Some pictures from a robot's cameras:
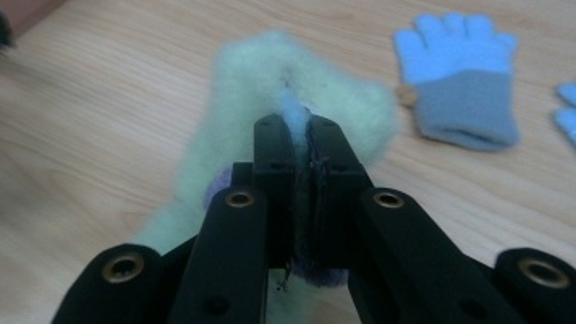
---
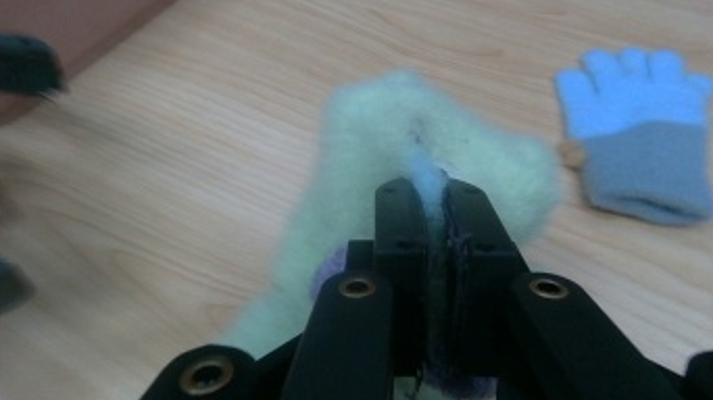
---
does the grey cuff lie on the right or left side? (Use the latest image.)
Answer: right
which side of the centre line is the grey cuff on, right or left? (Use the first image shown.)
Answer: right
